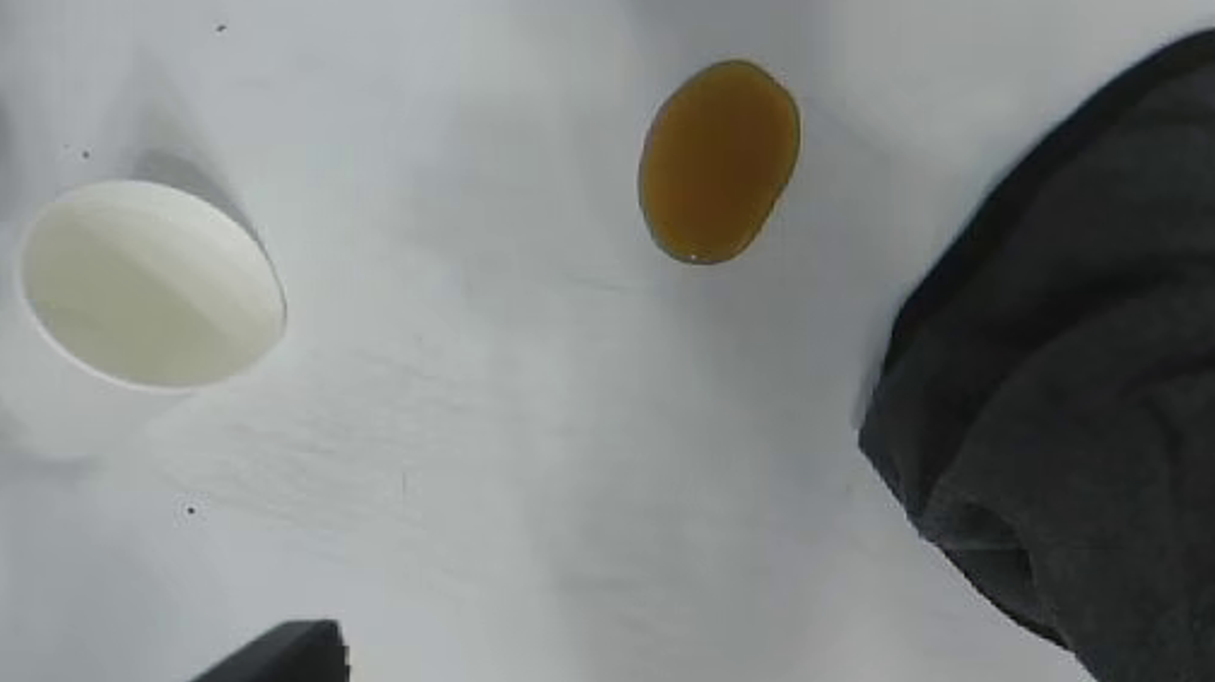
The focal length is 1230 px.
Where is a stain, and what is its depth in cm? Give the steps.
Pixel: (724, 138)
Opposite edges: (666, 249), (765, 70)
Size in pixels = sqrt((765 - 666)^2 + (249 - 70)^2) = 205 px
Physical size: about 5.3 cm
Distance from the camera = focal length * physical size / size in pixels = 1230 * 5.3 / 205 = 31.8 cm
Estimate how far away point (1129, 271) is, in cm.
27.4
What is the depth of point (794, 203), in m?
0.315
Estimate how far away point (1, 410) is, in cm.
42.1
